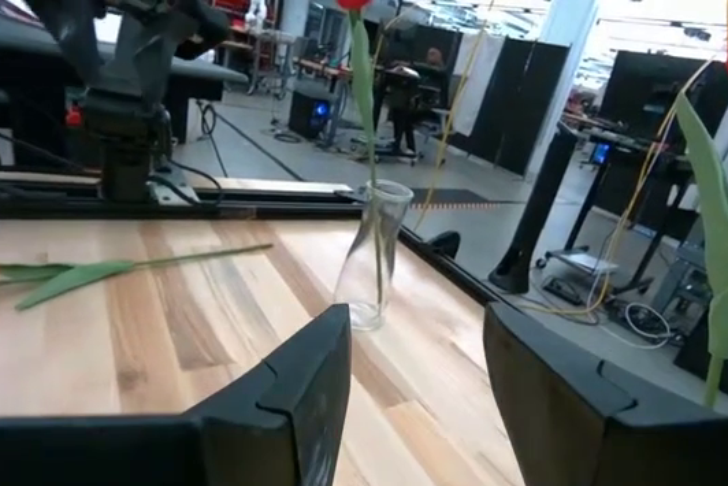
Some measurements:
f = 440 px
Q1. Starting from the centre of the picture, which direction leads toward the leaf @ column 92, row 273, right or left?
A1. left

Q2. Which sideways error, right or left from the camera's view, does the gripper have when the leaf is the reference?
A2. right

